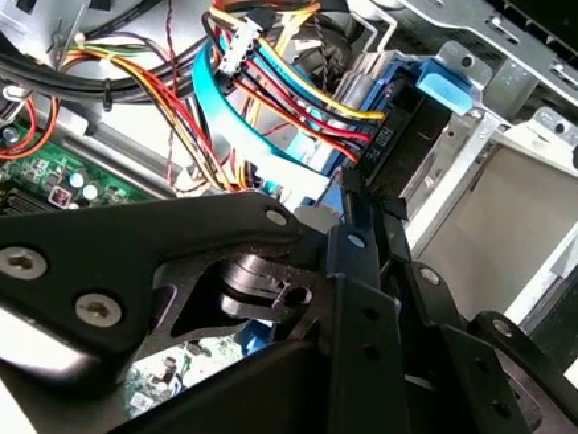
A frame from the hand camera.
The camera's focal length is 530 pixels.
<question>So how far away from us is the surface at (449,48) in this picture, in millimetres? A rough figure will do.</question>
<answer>about 151 mm</answer>
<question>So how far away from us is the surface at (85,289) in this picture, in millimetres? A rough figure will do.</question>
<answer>about 73 mm</answer>
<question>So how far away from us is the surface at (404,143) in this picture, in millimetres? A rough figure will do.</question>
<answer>about 164 mm</answer>
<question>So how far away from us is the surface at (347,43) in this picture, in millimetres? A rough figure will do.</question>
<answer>about 253 mm</answer>
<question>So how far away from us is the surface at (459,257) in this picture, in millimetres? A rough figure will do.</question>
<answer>about 274 mm</answer>
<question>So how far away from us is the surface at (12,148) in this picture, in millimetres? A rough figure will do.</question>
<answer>about 292 mm</answer>
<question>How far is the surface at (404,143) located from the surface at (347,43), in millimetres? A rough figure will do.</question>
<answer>about 108 mm</answer>
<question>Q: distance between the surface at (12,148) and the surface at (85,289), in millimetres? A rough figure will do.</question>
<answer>about 253 mm</answer>
